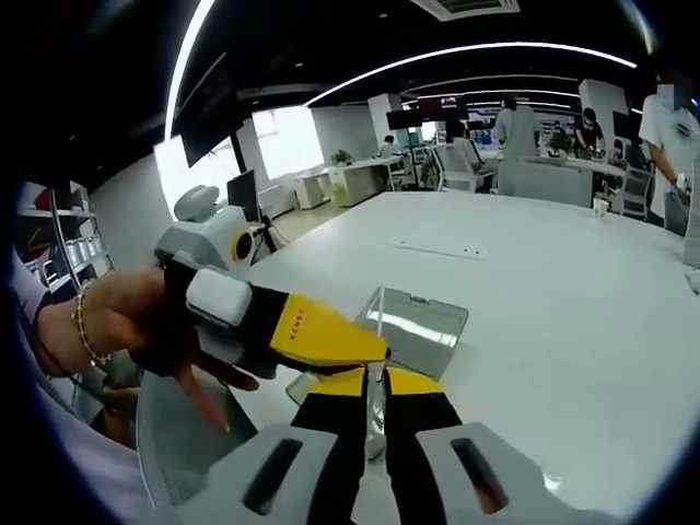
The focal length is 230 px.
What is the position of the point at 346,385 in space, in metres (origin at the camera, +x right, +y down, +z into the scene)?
(-0.009, 0.050, 0.087)

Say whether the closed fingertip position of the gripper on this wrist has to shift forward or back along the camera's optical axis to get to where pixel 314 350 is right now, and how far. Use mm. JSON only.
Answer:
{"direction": "back", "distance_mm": 41}

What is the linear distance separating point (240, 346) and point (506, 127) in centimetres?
254.9

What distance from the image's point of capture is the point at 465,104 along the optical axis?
2.143 m

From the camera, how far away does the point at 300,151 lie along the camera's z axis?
15.491ft

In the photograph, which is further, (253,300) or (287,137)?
(287,137)

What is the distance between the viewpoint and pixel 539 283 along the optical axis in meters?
0.394

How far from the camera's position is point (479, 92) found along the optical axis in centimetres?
430.4

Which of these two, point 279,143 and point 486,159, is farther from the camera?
point 279,143

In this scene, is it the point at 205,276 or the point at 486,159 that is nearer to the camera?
the point at 205,276

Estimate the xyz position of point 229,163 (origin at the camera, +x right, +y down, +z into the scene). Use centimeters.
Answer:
(-271.1, -200.6, 357.5)

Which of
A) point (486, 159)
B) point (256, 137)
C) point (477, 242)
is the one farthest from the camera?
point (256, 137)

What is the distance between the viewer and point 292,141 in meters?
4.549

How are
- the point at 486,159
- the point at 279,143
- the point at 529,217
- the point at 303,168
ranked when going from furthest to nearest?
the point at 303,168 → the point at 279,143 → the point at 486,159 → the point at 529,217

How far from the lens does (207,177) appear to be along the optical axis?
3.319 m

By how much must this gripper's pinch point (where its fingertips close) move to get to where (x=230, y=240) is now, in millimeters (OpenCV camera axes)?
(-112, -74, 19)

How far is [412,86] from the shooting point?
4675 mm

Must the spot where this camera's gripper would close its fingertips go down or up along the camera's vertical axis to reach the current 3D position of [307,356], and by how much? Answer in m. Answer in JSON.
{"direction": "up", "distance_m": 0.019}

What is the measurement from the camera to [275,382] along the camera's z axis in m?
0.340

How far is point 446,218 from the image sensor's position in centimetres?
80.6

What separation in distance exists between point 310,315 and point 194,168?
186.85 inches

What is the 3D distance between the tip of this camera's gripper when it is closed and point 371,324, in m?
0.233

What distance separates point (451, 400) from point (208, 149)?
115.3cm

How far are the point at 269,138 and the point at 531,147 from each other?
483.9 centimetres

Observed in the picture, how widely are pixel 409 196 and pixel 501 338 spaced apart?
101.1 centimetres

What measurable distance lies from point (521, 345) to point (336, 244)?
2.173 feet

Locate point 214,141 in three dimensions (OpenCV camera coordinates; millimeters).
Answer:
(-625, -509, 683)
